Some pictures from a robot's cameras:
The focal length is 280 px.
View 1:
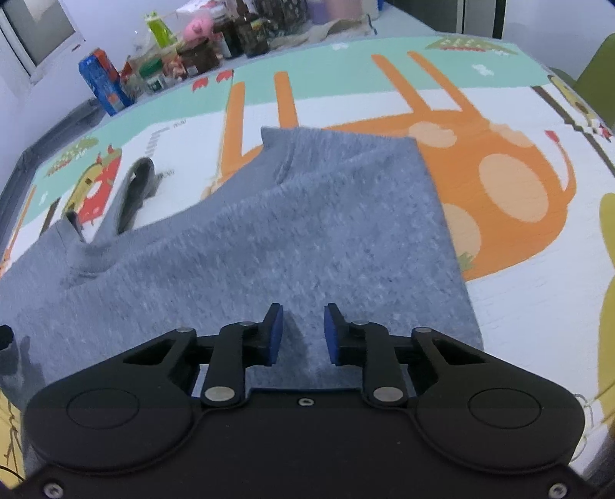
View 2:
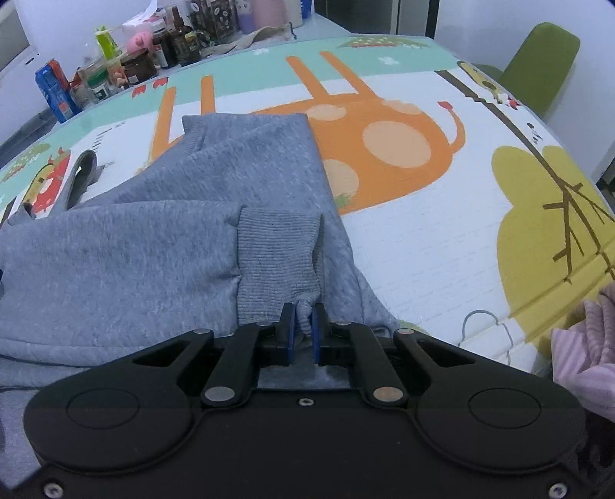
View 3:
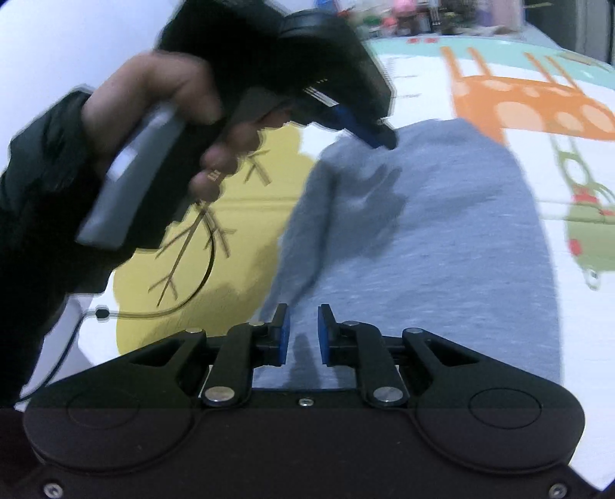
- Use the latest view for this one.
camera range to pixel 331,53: 11.4 centimetres
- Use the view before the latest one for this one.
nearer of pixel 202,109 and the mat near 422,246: the mat near 422,246
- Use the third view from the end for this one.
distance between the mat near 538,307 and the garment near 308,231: 18.1 centimetres
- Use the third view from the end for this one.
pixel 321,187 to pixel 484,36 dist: 179.9 centimetres
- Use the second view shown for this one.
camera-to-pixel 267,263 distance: 16.9 centimetres
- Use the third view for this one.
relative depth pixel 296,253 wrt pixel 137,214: 12.7 centimetres
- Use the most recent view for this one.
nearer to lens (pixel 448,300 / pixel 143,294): pixel 448,300
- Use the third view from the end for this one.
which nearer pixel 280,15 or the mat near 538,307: the mat near 538,307
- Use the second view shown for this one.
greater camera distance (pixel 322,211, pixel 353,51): pixel 353,51
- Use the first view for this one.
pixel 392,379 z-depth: 6.0 centimetres
